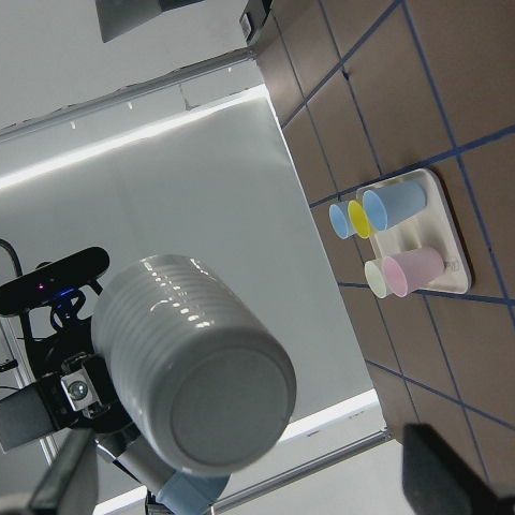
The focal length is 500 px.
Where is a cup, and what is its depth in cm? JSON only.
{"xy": [411, 270], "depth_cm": 85.4}
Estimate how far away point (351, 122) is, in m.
1.019
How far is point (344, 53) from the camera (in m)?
0.941
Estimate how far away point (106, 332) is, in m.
0.300
